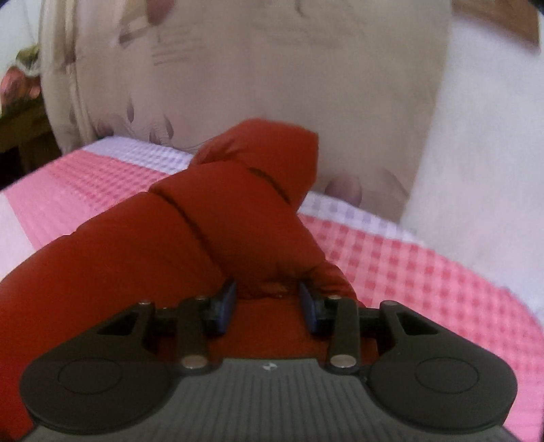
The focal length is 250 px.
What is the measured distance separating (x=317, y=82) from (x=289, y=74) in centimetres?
4.1

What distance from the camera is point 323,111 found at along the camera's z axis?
0.310 meters

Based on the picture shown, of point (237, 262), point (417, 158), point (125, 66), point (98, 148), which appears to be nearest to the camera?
point (237, 262)

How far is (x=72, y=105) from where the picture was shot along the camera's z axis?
57.0cm

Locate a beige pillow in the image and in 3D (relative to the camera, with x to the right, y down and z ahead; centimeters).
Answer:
[272,67], at (-0.3, -23.2, 30.5)

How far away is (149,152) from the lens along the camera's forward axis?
0.522 m

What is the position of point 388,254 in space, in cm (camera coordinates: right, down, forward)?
(13.9, 2.6, 29.2)

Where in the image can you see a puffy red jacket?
(190, 234)

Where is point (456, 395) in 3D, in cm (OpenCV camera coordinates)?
(4.2, 3.8, 3.9)

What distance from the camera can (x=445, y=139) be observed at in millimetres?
256

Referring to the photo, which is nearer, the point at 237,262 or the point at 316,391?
the point at 316,391

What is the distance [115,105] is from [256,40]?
527mm

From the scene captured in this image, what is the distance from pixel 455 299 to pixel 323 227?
19.3cm

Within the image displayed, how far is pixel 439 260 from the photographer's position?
0.283 meters

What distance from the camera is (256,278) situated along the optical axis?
12.9 centimetres

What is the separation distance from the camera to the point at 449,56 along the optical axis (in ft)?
0.613

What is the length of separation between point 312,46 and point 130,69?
0.484 meters

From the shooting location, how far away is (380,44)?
216mm

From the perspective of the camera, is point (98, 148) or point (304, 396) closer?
point (304, 396)
